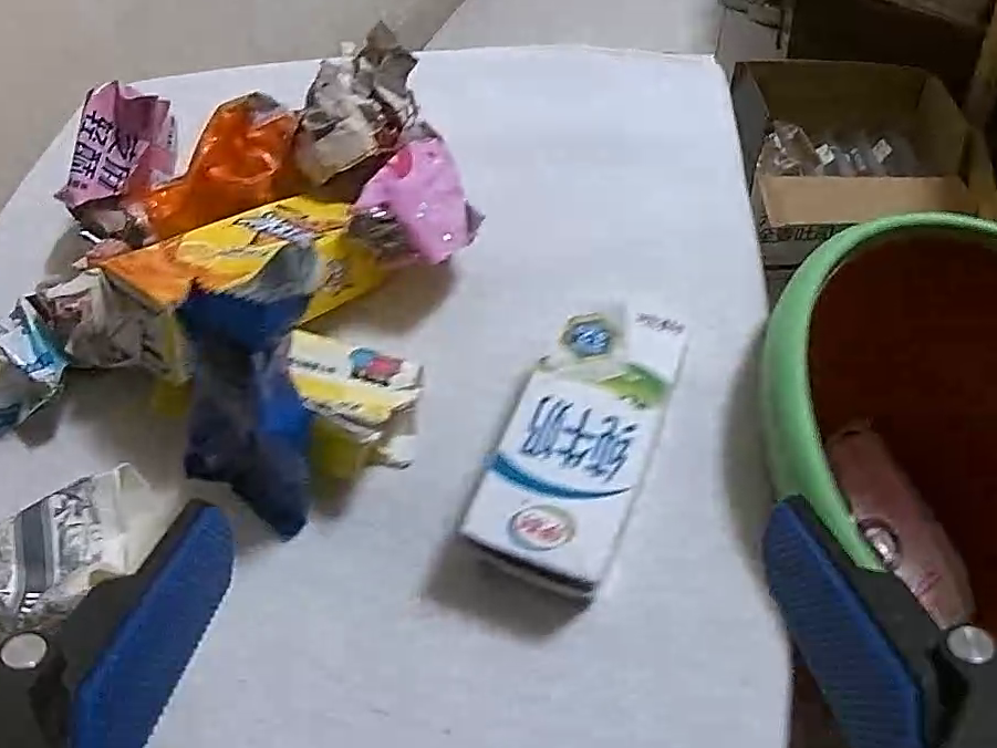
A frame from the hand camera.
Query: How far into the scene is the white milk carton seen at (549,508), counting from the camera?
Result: 22.4 cm
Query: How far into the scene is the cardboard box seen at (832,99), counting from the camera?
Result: 78.9 cm
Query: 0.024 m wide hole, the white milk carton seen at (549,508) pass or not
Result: no
